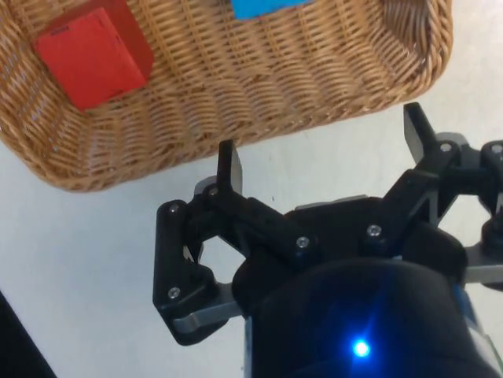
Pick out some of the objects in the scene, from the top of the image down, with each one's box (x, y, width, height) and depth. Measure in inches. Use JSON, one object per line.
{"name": "wicker basket", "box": [0, 0, 452, 191], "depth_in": 13.9}
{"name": "red box", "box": [35, 0, 119, 109], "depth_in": 11.1}

